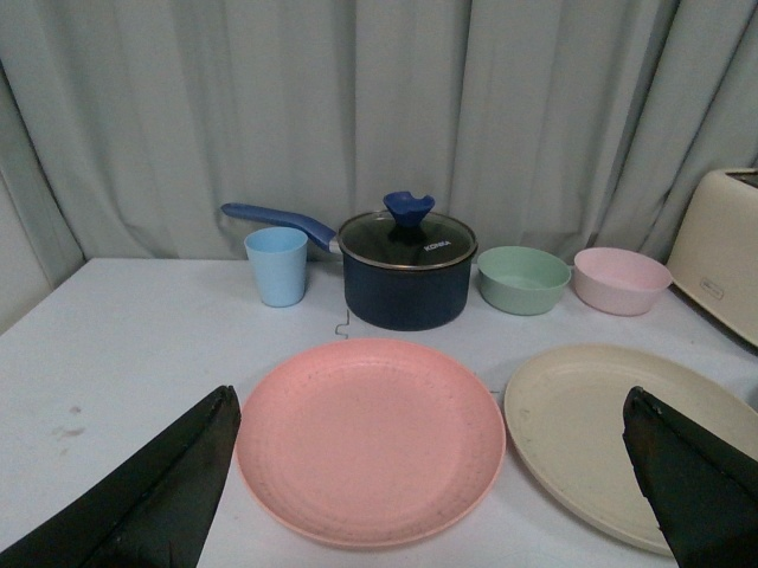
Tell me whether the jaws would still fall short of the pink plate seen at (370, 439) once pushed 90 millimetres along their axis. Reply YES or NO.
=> YES
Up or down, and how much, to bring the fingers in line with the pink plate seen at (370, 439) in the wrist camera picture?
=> down 256 millimetres
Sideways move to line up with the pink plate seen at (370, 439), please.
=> left 16 millimetres
